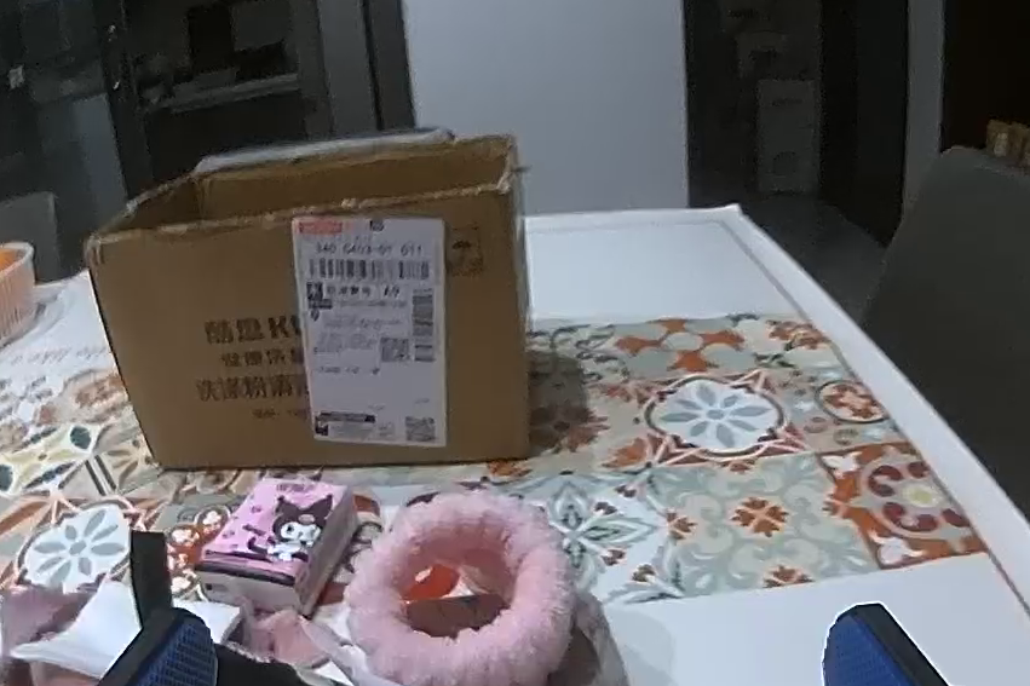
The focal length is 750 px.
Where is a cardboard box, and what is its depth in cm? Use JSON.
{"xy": [200, 294], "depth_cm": 35.3}
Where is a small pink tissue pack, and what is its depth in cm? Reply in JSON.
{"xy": [280, 545], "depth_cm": 30.8}
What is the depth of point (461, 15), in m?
1.401
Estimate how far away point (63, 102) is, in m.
1.564
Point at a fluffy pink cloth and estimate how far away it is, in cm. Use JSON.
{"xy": [502, 545], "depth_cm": 23.7}
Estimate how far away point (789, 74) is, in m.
3.346
